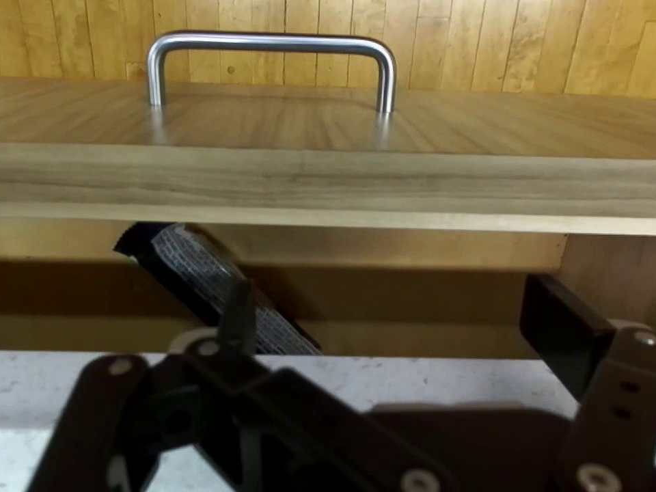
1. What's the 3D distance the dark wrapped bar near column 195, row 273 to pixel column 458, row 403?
17.0 centimetres.
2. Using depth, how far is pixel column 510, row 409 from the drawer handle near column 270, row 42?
17.8 centimetres.
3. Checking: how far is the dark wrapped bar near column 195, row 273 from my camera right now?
27.4 centimetres.
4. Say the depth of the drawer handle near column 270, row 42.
21.7 centimetres.
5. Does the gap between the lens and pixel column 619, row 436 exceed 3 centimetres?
Yep.
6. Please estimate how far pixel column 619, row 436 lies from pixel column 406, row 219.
9.8 centimetres.
